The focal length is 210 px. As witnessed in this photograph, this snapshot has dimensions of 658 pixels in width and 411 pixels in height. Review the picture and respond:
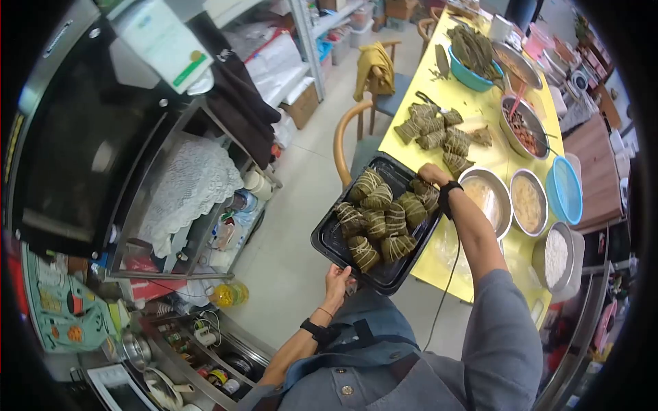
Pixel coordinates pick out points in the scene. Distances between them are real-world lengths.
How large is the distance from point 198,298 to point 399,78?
2.62 m

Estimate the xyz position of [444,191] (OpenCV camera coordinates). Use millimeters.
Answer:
(276, -30, 423)

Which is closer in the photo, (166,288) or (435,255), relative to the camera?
(435,255)

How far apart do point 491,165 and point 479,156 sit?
6.0cm

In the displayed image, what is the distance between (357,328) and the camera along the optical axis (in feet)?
1.40

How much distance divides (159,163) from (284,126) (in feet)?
3.13

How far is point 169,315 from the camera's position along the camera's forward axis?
939mm

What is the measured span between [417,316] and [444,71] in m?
2.17

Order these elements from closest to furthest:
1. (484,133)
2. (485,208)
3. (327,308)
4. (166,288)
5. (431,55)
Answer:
(327,308) → (485,208) → (484,133) → (431,55) → (166,288)

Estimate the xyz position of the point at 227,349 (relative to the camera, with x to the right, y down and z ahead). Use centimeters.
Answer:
(-67.9, 102.7, 112.0)

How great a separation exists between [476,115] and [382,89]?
580 millimetres

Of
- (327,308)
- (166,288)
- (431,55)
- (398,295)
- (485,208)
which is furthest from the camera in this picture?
(398,295)

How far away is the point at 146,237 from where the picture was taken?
0.77 metres

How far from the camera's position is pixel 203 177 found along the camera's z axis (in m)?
0.87

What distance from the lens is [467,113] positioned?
2.167ft

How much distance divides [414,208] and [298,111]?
1.24 metres

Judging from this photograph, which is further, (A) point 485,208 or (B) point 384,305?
(B) point 384,305

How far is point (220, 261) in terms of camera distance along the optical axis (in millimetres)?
1306

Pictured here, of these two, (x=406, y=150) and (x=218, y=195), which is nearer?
(x=406, y=150)

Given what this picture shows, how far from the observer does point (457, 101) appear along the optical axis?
0.69 m

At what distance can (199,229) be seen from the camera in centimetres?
97.5

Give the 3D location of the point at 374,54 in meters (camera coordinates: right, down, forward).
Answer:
(0.263, -0.774, 0.854)

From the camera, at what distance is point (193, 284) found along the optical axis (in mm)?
1049
